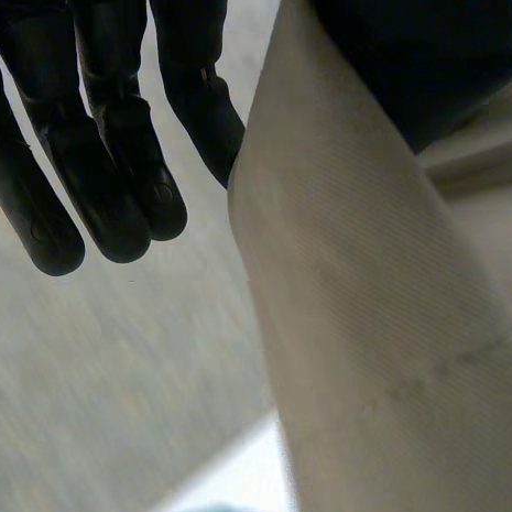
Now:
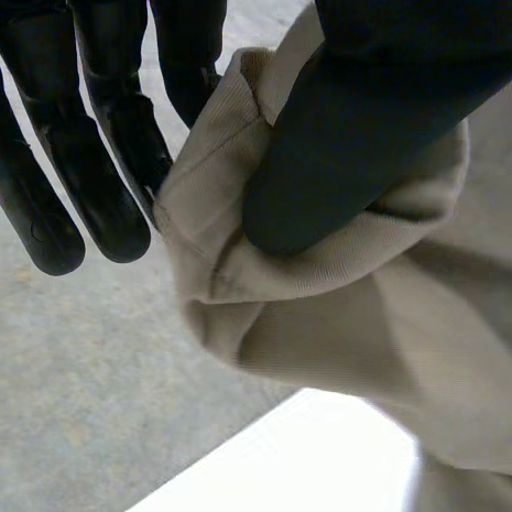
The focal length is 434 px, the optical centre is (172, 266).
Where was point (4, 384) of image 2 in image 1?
[51, 357]
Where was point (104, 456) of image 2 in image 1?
[165, 423]
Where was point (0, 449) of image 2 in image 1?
[55, 425]
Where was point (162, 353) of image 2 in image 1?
[215, 308]
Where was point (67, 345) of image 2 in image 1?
[112, 308]
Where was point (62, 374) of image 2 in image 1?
[110, 341]
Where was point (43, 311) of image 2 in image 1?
[82, 274]
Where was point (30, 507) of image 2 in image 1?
[93, 482]
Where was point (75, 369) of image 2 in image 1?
[123, 333]
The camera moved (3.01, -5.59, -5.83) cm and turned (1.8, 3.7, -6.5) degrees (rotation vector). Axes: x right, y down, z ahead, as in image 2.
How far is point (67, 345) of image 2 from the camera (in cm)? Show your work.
Match in image 1: (112, 308)
Lens distortion: small
Corrected for the turn = (112, 308) rotated by (-1.8, -3.7, 6.5) degrees = (78, 314)
Disparity in y = 314 - 345 = -31 px
Pixels from centre = 314 - 266 = 48 px
Depth = (focal length * move down - pixels from centre * move ahead) / disparity = (434 * (-5.59) - 48 * (-5.83)) / (-31) = (-2426.06 - (-279.84)) / (-31) = -2146.22 / (-31) = 69.2 cm
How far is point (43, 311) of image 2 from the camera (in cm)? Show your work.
Match in image 1: (82, 274)
Lens distortion: small
Corrected for the turn = (82, 274) rotated by (-1.8, -3.7, 6.5) degrees = (51, 276)
Disparity in y = 276 - 311 = -35 px
Pixels from centre = 276 - 266 = 10 px
Depth = (focal length * move down - pixels from centre * move ahead) / disparity = (434 * (-5.59) - 10 * (-5.83)) / (-35) = (-2426.06 - (-58.3)) / (-35) = -2367.76 / (-35) = 67.7 cm
